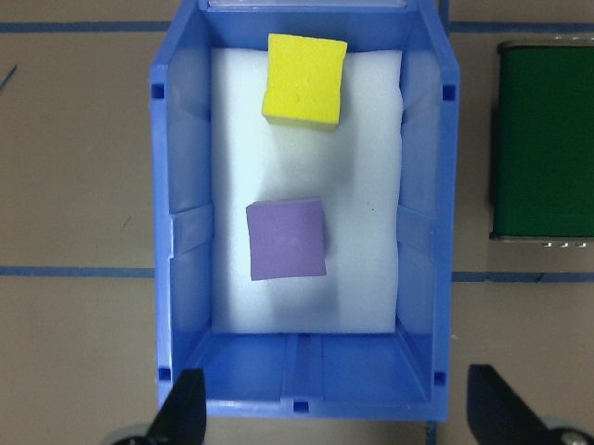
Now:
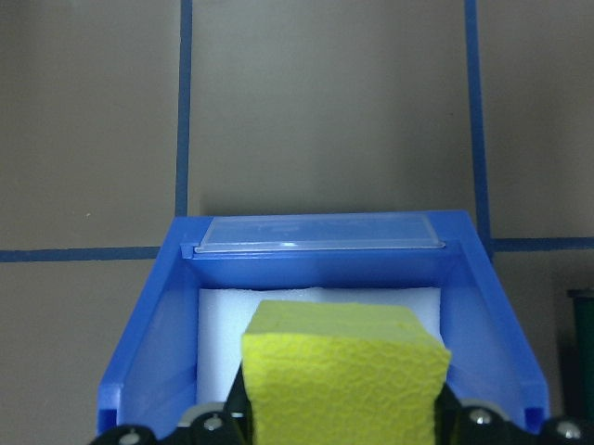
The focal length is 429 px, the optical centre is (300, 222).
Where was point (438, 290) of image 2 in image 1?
[400, 52]
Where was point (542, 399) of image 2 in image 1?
[452, 79]
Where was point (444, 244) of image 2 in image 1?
[405, 3]
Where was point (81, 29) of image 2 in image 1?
out of view
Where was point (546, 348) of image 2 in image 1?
[480, 110]
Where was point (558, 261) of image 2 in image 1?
[499, 42]
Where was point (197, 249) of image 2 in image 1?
[210, 3]
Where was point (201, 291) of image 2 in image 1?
[213, 49]
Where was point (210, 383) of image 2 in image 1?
[221, 121]
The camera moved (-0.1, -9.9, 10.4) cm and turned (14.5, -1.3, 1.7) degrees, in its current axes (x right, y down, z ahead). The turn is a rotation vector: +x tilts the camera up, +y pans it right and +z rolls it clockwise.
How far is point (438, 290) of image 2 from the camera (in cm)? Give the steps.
Match in image 1: (400, 52)
Lens distortion: small
With the camera's turn undone = (400, 52) rotated by (-14.5, 1.3, -1.7) degrees = (400, 165)
Parallax in y = 165 - 290 = -125 px
Pixels from centre = 165 - 222 = -57 px
Depth = (focal length * move down - pixels from centre * move ahead) / parallax = (429 * (-9.9) - (-57) * 10.4) / (-125) = (-4247.1 - (-592.8)) / (-125) = -3654.3 / (-125) = 29.2 cm
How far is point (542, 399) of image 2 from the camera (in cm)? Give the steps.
Match in image 1: (452, 79)
Lens distortion: small
With the camera's turn undone = (452, 79) rotated by (-14.5, 1.3, -1.7) degrees = (453, 188)
Parallax in y = 188 - 399 = -211 px
Pixels from centre = 188 - 222 = -34 px
Depth = (focal length * move down - pixels from centre * move ahead) / parallax = (429 * (-9.9) - (-34) * 10.4) / (-211) = (-4247.1 - (-353.6)) / (-211) = -3893.5 / (-211) = 18.5 cm
